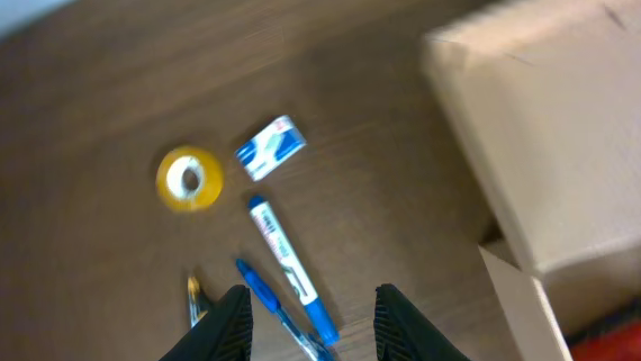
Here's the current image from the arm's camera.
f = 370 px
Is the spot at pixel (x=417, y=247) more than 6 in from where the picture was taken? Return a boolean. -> True
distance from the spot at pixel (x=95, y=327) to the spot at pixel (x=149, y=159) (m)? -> The distance is about 0.174 m.
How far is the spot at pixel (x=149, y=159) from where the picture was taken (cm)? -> Depth: 34.9 cm.
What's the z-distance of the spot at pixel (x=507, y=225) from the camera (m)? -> It's about 0.208 m away.
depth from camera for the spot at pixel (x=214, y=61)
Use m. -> About 0.340 m.
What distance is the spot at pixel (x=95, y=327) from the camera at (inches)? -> The camera is 14.0 in from the spot at pixel (x=95, y=327).
